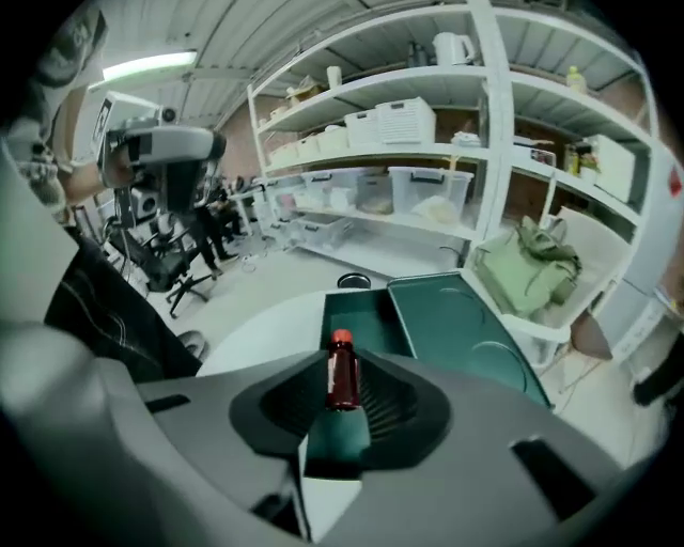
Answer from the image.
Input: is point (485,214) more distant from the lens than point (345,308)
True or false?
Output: true
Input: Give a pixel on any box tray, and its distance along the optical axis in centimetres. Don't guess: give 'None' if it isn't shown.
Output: (366,318), 28.5 cm
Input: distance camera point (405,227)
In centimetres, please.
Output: 155.3
